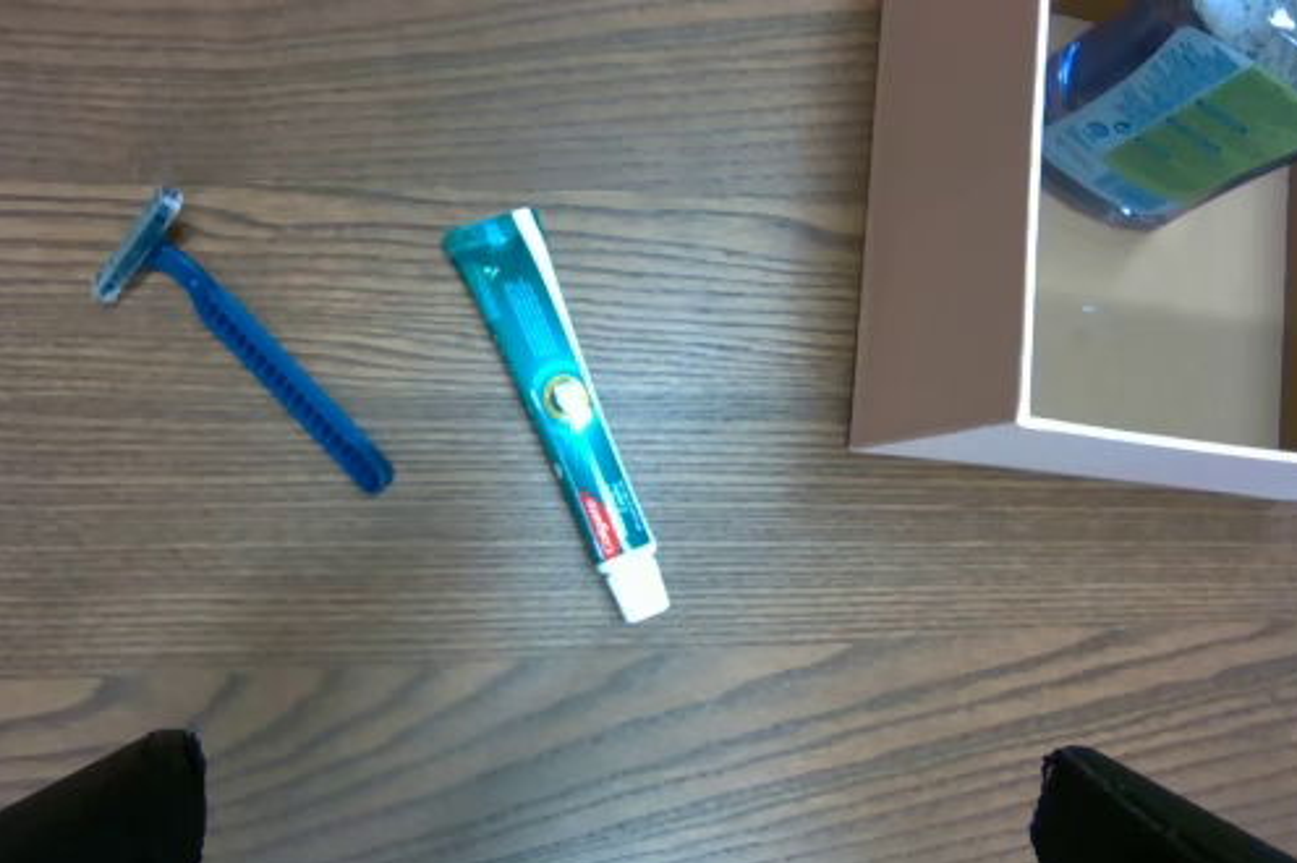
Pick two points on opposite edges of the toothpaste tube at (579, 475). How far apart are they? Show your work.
True size ≈ 14.4 cm
Opposite edges: (486, 221), (632, 621)
Size in the image = √((632 − 486)² + (621 − 221)²) = 426 px
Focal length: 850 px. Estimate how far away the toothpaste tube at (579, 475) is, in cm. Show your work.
Distance = focal length × true size / size in the image = 850 × 14.4 / 426 = 28.7 cm
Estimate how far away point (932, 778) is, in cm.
31.0
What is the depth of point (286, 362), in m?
0.27
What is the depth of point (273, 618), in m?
0.28
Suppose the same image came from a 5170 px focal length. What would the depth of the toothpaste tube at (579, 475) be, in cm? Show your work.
Distance = focal length × true size / size in the image = 5170 × 14.4 / 426 = 174.8 cm
